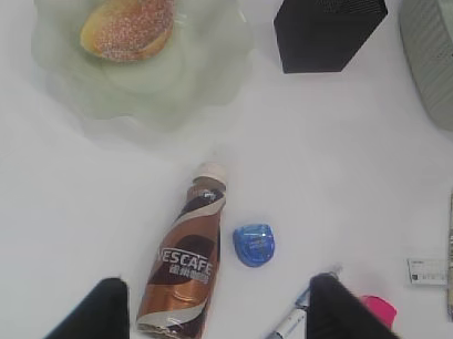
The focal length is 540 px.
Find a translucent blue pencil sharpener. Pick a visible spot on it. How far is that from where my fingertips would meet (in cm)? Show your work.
Where the fingertips would meet: pixel (219, 315), depth ≈ 12.0 cm
Translucent blue pencil sharpener: pixel (254, 240), depth ≈ 51.4 cm
Forward = object depth − fingertip depth = 51.4 − 12.0 = 39.4 cm
Right of the fingertips ≈ 4.0 cm
Down from the fingertips ≈ 3.4 cm
Straight-line distance = √(forward² + right² + down²) = √(39.4² + 4.0² + 3.4²) = 39.7 cm
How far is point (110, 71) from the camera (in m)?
0.570
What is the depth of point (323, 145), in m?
0.589
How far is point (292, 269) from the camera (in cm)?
53.4
